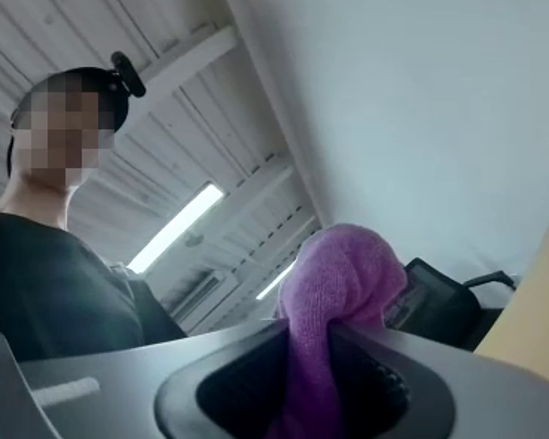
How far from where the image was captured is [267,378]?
8.4cm

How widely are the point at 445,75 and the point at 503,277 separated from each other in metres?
0.83

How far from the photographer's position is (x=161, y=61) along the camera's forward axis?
4.108 ft

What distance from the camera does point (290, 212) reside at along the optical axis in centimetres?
369.7

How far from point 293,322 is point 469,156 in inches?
40.18

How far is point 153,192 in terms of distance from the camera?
6.540 feet

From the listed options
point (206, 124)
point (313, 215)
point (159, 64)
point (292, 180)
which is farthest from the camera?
point (313, 215)

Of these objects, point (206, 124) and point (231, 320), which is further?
point (231, 320)

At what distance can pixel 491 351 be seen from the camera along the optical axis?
0.30m

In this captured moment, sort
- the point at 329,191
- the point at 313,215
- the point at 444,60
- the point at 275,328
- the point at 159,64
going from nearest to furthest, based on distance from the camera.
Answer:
1. the point at 275,328
2. the point at 444,60
3. the point at 159,64
4. the point at 329,191
5. the point at 313,215

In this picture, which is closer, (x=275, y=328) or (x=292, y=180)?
(x=275, y=328)

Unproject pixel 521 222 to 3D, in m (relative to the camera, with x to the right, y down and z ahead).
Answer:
(1.056, 0.027, 0.636)

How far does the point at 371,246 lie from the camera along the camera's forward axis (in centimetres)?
10.1

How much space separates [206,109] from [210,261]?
2124 mm

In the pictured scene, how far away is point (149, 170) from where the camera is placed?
1819 millimetres

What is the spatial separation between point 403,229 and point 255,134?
1697mm

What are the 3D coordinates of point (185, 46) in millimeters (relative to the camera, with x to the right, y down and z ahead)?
(-623, -1108, 1240)

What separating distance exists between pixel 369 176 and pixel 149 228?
2.13 meters

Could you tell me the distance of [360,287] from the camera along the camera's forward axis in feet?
0.32

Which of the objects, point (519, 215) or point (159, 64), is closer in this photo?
point (519, 215)

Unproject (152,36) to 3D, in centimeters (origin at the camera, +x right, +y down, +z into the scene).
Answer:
(-82.6, -114.0, 114.2)

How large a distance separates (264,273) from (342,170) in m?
2.71

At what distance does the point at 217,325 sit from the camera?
396.8 cm
